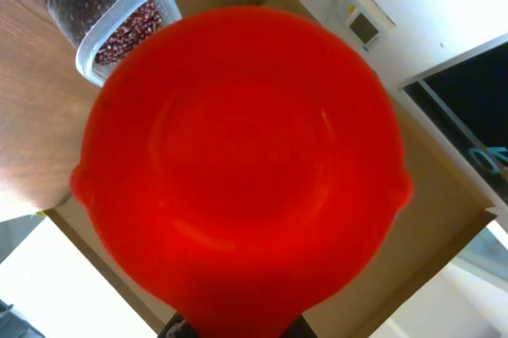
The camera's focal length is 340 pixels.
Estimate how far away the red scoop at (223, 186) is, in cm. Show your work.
Actual span ~ 6.3 cm
Edge pixels: (140, 285), (345, 44)
Span in the image = sqrt((345 - 140)**2 + (285 - 44)**2) = 316 px
Depth = focal length * actual span / span in the image = 340 * 6.3 / 316 = 6.8 cm
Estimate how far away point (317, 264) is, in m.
0.07
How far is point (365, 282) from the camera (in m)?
0.84
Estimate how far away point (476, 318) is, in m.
1.89
